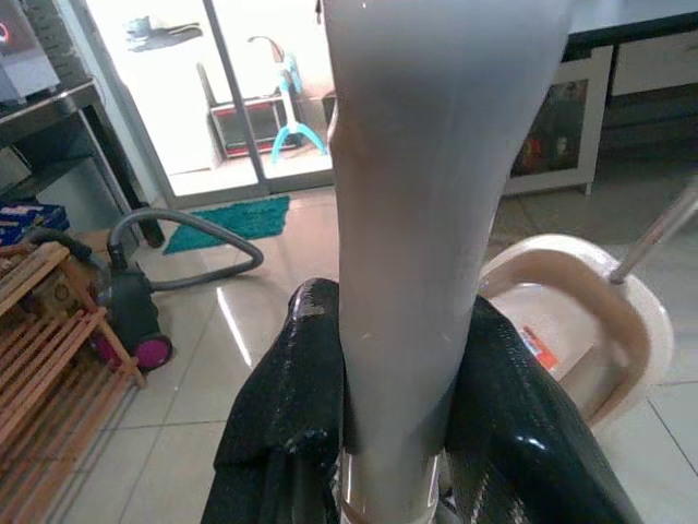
Along the viewing direction, how far away is the spot at pixel 409,333? Answer in centimetres. Answer in JSON.

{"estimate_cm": 6.0}

Which is the far one, the spot at pixel 576,245 or the spot at pixel 51,225? Answer in JSON.

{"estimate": "spot at pixel 51,225"}

Given the spot at pixel 597,85 and the spot at pixel 671,445, return the one closer to the camera. Answer in JSON.

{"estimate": "spot at pixel 671,445"}

Tell me which of the spot at pixel 105,131 and the spot at pixel 656,305 sits nearer to the lens. Answer in JSON.

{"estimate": "spot at pixel 656,305"}

What's the 3D distance the spot at pixel 671,445 to the spot at pixel 409,333? Answer in centimetres. Answer in JSON.

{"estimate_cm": 93.9}

